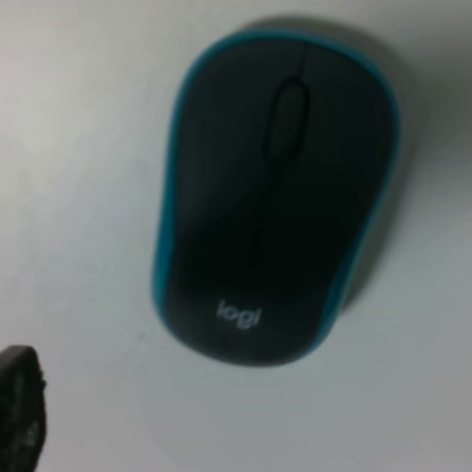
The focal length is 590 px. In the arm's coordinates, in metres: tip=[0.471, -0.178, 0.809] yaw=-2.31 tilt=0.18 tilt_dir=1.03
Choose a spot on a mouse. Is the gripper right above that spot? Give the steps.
Mouse: pixel (284, 138)
Spot straight below the gripper: (288, 297)
Error right in the picture: about -0.002 m
Error up in the picture: about 0.040 m
Picture right, in the arm's axes = (cos(yaw), sin(yaw)) = (cos(-2.31), sin(-2.31)) = (-0.674, -0.739)
Picture up, in the arm's axes = (-sin(yaw), cos(yaw)) = (0.739, -0.674)
Move = error right * picture right + error up * picture up = -0.002 * (-0.674, -0.739) + 0.040 * (0.739, -0.674) = (0.031, -0.025) m
Target = tip + move = (0.471, -0.178) + (0.031, -0.025) = (0.502, -0.203) m
Distance to move = sqrt(0.031^2 + (-0.025)^2) = 0.040 m
Lined up (within 0.02 m)? 0.040 >= 0.02, so no
